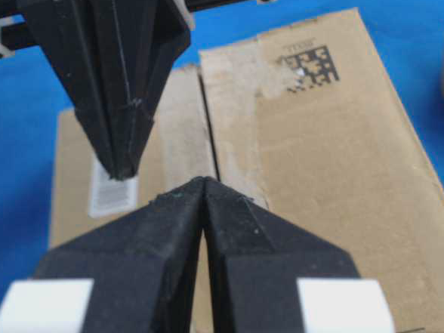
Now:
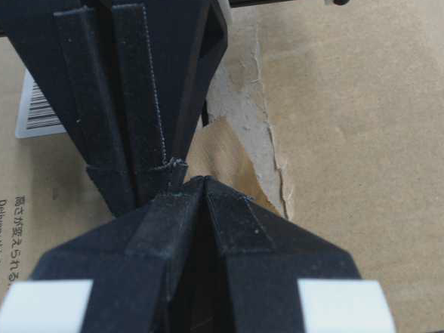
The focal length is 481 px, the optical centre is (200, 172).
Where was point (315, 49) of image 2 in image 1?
[295, 143]
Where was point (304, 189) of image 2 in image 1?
hidden
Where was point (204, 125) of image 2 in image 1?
hidden
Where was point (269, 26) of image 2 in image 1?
[262, 127]
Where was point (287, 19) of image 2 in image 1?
[274, 121]
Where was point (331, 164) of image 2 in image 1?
[309, 224]
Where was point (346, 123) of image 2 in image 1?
[318, 195]
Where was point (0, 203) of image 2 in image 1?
hidden
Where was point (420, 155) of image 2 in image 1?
[368, 215]
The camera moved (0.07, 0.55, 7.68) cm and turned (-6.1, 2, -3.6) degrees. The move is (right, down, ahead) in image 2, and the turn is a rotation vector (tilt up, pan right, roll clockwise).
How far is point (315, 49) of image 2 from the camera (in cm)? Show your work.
Match in image 1: (295, 143)
Lens distortion: small
Corrected for the turn = (295, 143) rotated by (6.1, -2, 3.6) degrees = (282, 97)
Disparity in y = 97 - 49 = 48 px
Pixels from centre = 97 - 172 = -75 px
Depth = (focal length × move down - pixels from centre × move ahead) / disparity = (481 × 0.55 - (-75) × 7.68) / 48 = (264.55 - (-576)) / 48 = 840.55 / 48 = 17.5 cm
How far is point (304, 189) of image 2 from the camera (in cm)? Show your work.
Match in image 1: hidden, so can't triangulate
Estimated depth ≈ 15.4 cm
